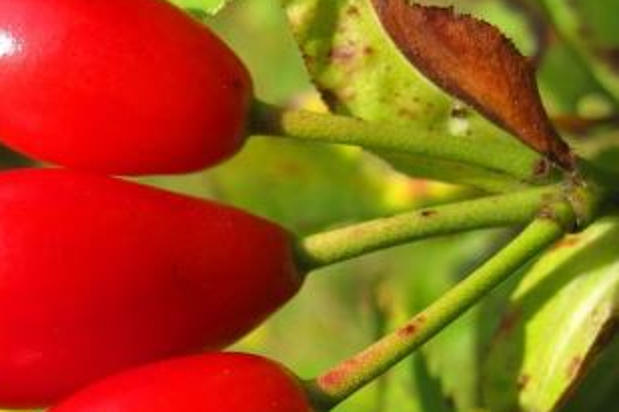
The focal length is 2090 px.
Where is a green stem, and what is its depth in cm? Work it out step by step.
Location: (403, 143)
Edges: (255, 115), (547, 167)
Apparent size = sqrt((547 - 255)^2 + (167 - 115)^2) = 297 px
Actual size: about 1.4 cm
Distance from the camera = focal length * actual size / apparent size = 2090 * 1.4 / 297 = 9.9 cm
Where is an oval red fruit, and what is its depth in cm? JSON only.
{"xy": [49, 285], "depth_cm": 9.2}
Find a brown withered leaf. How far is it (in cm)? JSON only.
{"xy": [457, 53], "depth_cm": 9.3}
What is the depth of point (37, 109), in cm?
9.6
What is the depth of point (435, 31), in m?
0.093
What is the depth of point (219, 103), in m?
0.099
